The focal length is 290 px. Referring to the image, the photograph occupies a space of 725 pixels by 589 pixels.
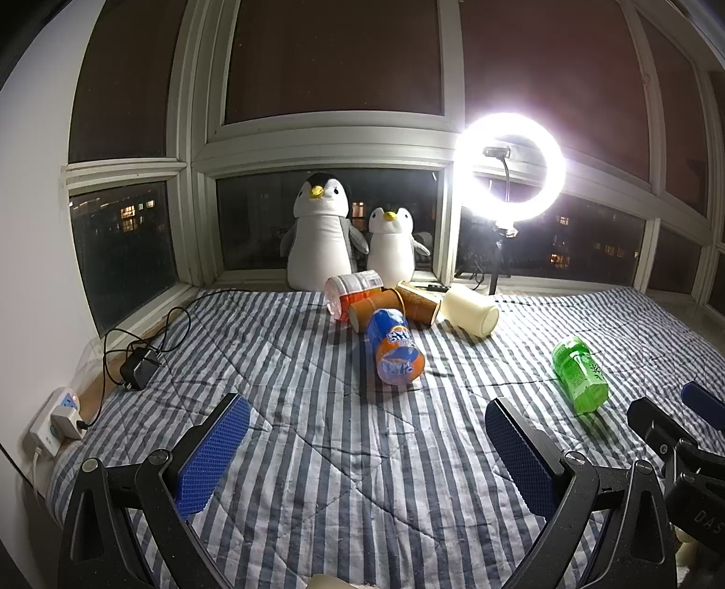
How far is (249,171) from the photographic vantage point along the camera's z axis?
0.695 meters

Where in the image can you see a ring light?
(509, 168)

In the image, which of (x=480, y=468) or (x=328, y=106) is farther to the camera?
(x=328, y=106)

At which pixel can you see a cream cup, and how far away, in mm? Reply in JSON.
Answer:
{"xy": [472, 311], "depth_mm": 488}

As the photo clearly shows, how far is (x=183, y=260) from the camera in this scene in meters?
0.719

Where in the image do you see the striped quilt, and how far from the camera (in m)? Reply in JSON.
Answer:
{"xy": [348, 441], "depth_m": 0.288}

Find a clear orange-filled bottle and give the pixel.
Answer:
(353, 294)

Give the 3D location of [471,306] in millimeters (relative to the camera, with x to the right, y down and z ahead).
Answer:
(195, 20, 490)

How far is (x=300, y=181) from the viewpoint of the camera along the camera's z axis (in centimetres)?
73.3

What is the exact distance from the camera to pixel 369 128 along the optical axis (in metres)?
0.618

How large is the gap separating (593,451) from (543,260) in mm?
700

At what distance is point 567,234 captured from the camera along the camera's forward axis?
74.7 cm

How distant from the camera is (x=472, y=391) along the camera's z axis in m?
0.364

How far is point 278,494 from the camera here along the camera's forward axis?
218mm

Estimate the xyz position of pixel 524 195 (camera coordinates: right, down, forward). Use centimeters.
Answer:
(43.9, -27.5, 66.2)

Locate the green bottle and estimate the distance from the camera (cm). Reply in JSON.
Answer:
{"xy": [579, 374], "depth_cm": 30.5}

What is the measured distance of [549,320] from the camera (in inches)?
21.67

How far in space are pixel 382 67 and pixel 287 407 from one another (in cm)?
78.3

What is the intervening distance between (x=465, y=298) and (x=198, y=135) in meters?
0.797

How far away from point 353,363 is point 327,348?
6.0cm

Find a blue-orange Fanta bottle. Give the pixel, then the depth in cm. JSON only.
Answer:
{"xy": [395, 353], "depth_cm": 36.3}

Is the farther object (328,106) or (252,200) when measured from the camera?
(252,200)

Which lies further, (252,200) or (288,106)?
(252,200)
